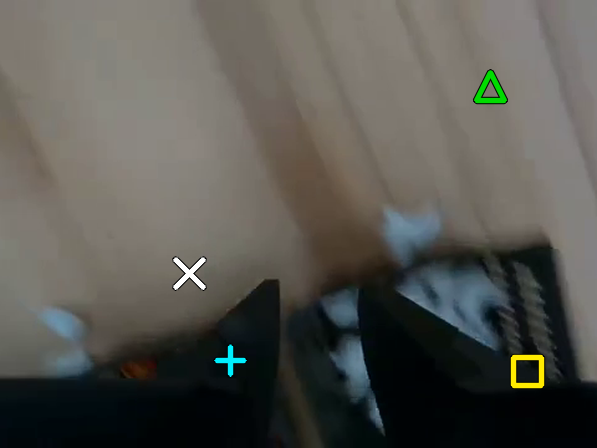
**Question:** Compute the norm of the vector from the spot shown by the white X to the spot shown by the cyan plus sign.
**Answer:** 0.168 metres

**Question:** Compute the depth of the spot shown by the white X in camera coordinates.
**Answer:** 0.223 metres

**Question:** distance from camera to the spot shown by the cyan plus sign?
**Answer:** 0.063 metres

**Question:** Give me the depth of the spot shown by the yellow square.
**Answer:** 0.065 metres

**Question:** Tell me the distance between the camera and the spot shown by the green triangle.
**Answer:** 0.197 metres

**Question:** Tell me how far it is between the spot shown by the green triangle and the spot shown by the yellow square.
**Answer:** 0.169 metres

